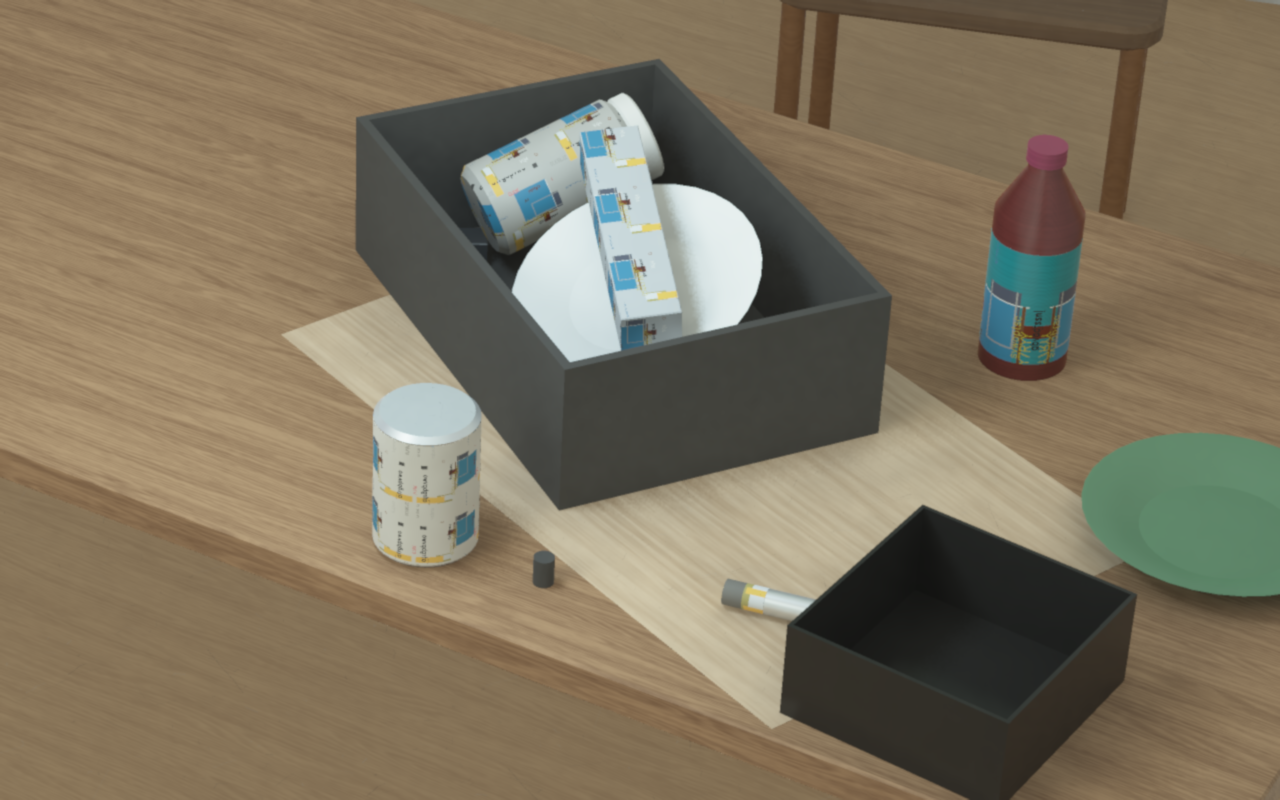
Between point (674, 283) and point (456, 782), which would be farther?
point (456, 782)

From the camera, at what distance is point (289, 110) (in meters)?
3.08

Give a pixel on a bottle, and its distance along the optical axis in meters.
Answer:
[1032,268], 2.731 meters

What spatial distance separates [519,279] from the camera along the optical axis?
2.75m

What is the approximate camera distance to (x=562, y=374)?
2.56 meters

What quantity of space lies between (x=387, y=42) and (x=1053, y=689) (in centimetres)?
106.8

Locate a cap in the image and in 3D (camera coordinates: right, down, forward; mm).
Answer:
(543, 569), at (-66, 116, 2532)

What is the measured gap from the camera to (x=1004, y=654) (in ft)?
8.20

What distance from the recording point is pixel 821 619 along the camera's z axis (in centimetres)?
243.5

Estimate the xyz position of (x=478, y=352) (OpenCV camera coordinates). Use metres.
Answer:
(-0.118, -0.035, 2.697)

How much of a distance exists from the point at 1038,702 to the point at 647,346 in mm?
407

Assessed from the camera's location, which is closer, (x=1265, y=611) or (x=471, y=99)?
(x=1265, y=611)

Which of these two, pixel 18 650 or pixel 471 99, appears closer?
pixel 471 99

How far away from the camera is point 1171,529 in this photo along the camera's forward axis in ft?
8.62

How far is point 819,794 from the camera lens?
3649mm

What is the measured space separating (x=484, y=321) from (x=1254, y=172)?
2247 mm

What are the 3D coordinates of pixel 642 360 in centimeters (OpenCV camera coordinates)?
(0.2, -2.8, 257.8)

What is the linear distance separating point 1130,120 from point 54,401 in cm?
174.2

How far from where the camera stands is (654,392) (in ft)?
8.53
